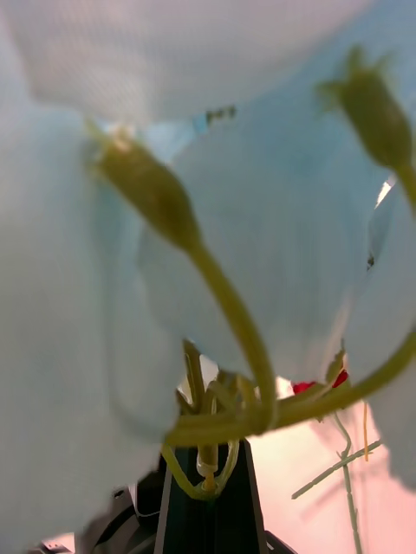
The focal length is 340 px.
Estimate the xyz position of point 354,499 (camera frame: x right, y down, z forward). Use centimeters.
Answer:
(16.8, 24.9, 37.7)

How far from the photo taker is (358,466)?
396mm

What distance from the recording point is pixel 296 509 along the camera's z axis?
1.382 feet

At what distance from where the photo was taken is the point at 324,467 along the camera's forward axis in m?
0.428

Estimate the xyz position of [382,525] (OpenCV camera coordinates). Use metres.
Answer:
(0.182, 0.251, 0.343)

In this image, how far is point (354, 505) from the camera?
1.222 feet

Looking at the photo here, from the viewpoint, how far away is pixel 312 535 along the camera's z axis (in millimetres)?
387

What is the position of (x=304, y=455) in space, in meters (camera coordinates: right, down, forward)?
(0.137, 0.242, 0.459)

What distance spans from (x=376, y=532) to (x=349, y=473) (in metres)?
0.063

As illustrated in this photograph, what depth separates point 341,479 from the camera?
40.2cm

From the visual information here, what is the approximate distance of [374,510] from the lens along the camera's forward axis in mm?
355

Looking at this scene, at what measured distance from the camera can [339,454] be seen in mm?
422

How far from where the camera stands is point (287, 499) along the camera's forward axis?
439mm
